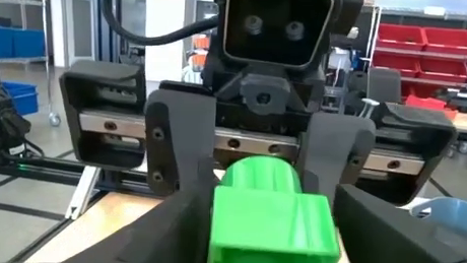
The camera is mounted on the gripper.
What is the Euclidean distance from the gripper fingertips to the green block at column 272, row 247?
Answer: about 29 millimeters
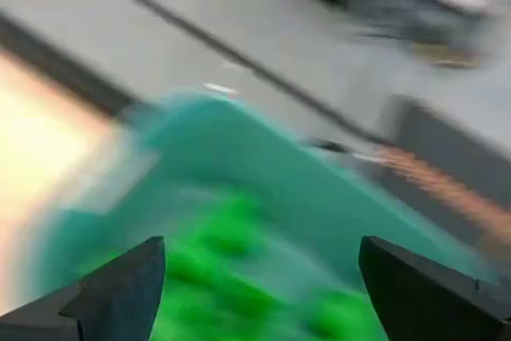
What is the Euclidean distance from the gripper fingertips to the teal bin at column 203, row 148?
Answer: about 115 millimeters
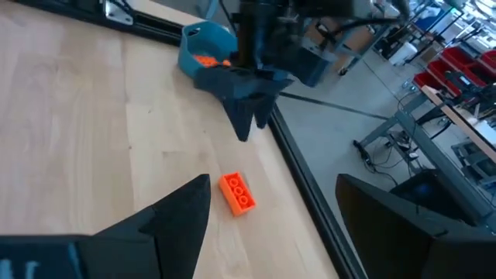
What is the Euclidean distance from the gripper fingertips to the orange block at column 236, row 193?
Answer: about 280 millimeters
